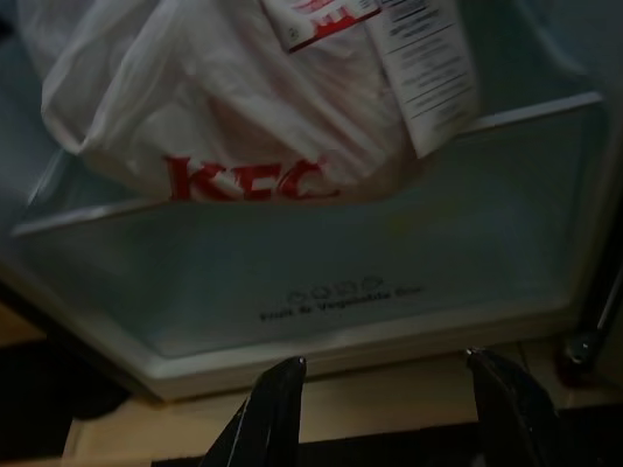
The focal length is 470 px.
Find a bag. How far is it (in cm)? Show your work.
Position in the image: (242, 117)
Endpoints: (42, 100), (394, 100)
Size in the image = 394 - 42 = 352 px
Actual size ≈ 17.5 cm
Depth = focal length × actual size / size in the image = 470 × 17.5 / 352 = 23.4 cm
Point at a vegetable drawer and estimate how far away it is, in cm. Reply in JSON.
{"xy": [380, 281], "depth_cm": 45.7}
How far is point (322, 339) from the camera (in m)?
0.518
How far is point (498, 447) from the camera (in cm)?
8.8
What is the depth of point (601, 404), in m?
0.487
